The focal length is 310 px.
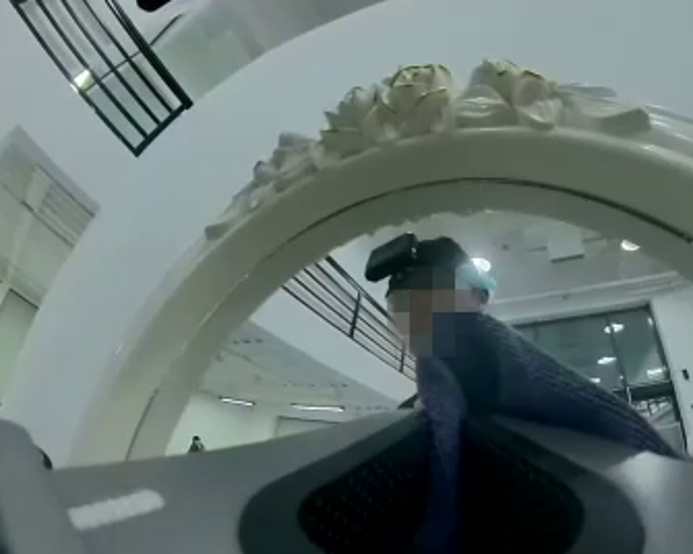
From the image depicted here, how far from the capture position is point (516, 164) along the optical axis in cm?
14.9

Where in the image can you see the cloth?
[437,542]

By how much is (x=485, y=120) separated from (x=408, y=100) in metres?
0.06

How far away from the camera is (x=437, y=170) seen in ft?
0.61

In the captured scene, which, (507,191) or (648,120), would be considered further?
(507,191)

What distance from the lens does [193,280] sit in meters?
0.25

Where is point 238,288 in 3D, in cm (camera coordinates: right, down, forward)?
(-8.8, 0.9, 26.4)

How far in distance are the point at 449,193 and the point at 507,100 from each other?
0.239ft

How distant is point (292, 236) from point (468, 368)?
0.18 metres

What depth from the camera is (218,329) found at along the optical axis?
271 millimetres

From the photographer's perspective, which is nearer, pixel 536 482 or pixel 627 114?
pixel 536 482

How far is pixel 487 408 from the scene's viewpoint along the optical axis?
94mm

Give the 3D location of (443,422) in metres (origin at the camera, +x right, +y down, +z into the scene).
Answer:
(0.030, 0.050, 0.098)

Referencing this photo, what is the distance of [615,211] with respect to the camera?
11.3 centimetres

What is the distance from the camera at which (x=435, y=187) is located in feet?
0.65

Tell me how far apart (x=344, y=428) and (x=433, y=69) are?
7.99 inches

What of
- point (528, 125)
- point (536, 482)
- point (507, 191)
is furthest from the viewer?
point (507, 191)

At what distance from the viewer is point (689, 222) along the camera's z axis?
0.08 meters
